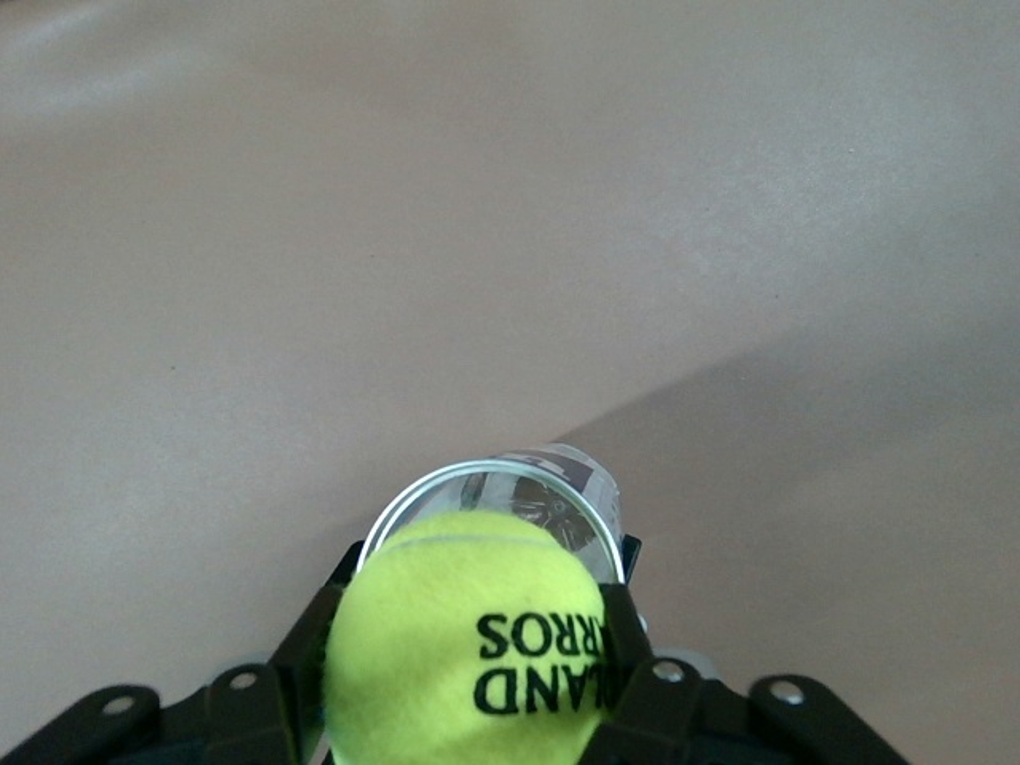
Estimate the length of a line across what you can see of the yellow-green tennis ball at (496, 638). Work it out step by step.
Real size ≈ 5.6 cm
Opposite edges: (329, 638), (601, 638)
Apparent size = 601 - 329 = 272 px
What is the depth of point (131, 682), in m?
0.386
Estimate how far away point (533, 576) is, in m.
0.125
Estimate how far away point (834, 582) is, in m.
0.354
